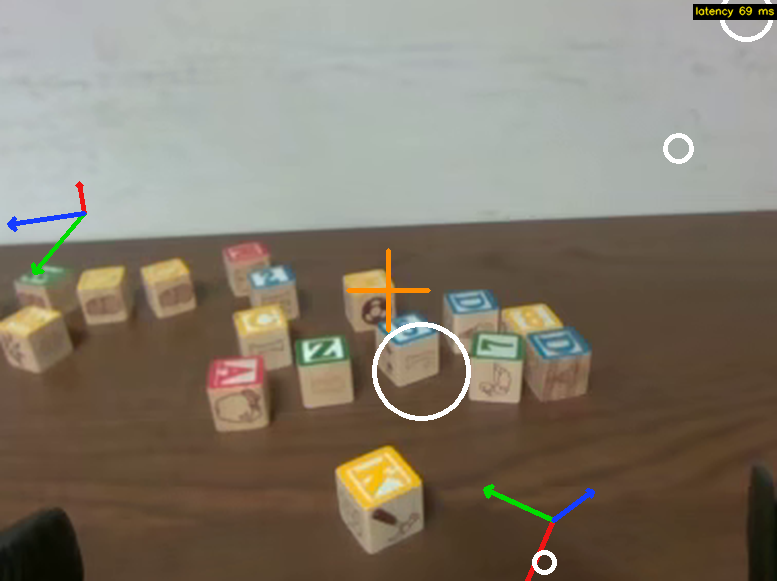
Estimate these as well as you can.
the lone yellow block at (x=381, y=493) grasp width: 4.1 cm
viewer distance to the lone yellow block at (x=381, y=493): 29.1 cm
